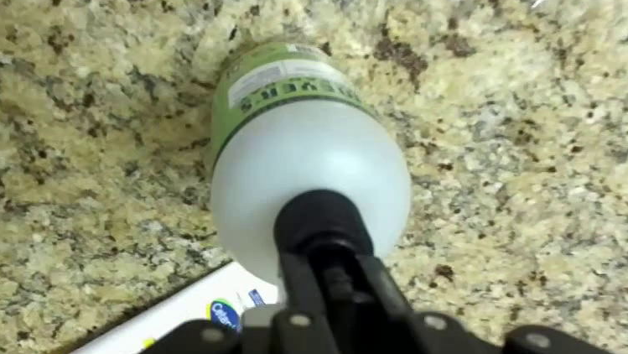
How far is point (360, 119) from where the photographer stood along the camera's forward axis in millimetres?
201

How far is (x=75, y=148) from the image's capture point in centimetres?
30.7

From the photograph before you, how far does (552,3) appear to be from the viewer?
31.3 cm

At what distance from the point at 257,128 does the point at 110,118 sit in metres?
0.137

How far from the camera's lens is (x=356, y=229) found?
6.88 inches

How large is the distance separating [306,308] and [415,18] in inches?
8.10

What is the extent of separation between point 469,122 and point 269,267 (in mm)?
173

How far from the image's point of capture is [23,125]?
297mm

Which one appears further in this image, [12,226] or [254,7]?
[12,226]

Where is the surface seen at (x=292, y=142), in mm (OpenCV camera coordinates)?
(-7, -11, 191)

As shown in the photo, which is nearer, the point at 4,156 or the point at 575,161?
the point at 4,156

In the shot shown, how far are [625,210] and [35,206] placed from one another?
12.93 inches

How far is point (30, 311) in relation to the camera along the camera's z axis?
0.345 meters

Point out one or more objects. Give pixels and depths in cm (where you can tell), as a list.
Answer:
- countertop (571, 198): 36.6 cm
- yellow-capped tube (151, 338)

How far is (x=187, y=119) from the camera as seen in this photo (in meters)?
0.310

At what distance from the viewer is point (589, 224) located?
375mm

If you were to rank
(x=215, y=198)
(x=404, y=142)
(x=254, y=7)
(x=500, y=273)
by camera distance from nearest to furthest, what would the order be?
(x=215, y=198) → (x=254, y=7) → (x=404, y=142) → (x=500, y=273)

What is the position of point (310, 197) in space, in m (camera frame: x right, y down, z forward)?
(-0.001, 0.006, 0.186)
